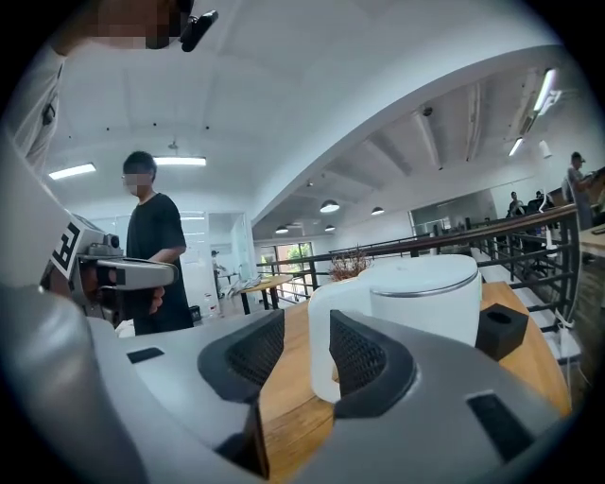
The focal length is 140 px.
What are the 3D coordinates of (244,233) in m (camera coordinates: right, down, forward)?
(-1.542, -0.216, 3.611)

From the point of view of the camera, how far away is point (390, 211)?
519.1 cm

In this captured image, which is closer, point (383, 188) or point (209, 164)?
point (209, 164)

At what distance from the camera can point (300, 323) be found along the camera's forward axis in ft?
1.772

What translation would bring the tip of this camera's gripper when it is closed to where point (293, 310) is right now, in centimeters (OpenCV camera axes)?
(-4.1, 30.3, 58.4)

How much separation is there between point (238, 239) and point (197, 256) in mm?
1296

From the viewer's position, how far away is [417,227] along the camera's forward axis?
15.720ft

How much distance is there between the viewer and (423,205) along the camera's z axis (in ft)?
14.085

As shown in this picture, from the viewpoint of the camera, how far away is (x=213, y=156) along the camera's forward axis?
278.2 cm

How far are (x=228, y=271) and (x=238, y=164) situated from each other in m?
3.263

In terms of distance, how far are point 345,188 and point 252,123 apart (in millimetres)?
4028

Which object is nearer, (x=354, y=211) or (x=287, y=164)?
(x=287, y=164)

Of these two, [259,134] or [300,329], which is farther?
[259,134]

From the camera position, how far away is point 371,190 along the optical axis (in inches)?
220.94

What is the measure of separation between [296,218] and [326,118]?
4.643 m

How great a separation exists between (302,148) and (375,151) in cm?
280.7

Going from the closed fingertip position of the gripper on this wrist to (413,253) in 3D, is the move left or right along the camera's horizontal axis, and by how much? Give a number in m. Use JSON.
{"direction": "right", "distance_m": 0.830}

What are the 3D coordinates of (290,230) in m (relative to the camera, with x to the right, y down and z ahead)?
(-0.505, -0.459, 5.903)

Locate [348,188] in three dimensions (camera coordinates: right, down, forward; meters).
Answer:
(1.805, -2.090, 5.339)

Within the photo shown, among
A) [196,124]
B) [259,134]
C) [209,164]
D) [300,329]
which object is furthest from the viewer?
[209,164]

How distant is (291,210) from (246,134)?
353.2 centimetres

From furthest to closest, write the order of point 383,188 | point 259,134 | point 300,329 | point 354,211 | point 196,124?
point 354,211, point 383,188, point 259,134, point 196,124, point 300,329

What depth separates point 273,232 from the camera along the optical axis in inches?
220.39

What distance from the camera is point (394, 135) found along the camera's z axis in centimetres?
275.3

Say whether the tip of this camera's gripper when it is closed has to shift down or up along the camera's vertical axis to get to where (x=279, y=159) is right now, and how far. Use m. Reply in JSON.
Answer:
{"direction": "up", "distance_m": 1.545}

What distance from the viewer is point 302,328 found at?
49.8 cm

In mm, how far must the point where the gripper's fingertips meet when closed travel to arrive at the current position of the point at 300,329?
481
